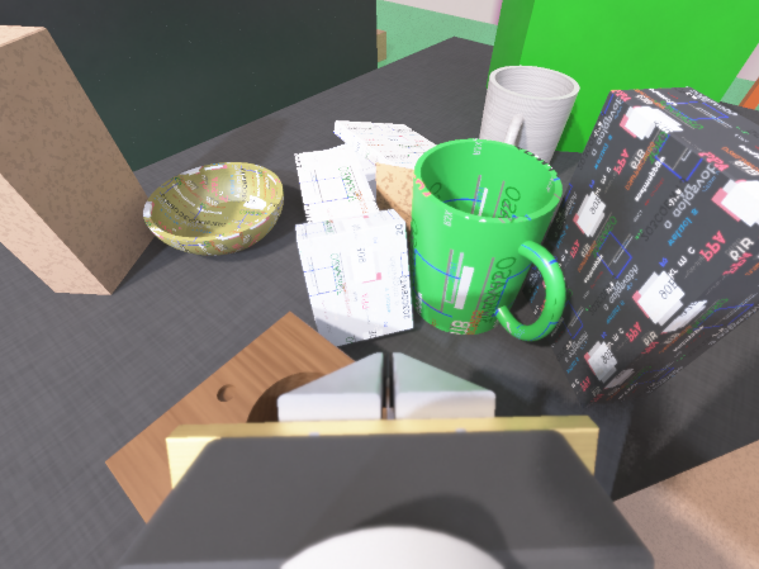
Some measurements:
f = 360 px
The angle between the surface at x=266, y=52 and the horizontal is 90 degrees.
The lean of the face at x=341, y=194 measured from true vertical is 90 degrees.
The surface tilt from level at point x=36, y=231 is 90 degrees.
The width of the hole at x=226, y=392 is 0.9 cm.
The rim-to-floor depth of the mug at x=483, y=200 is 10.5 cm.
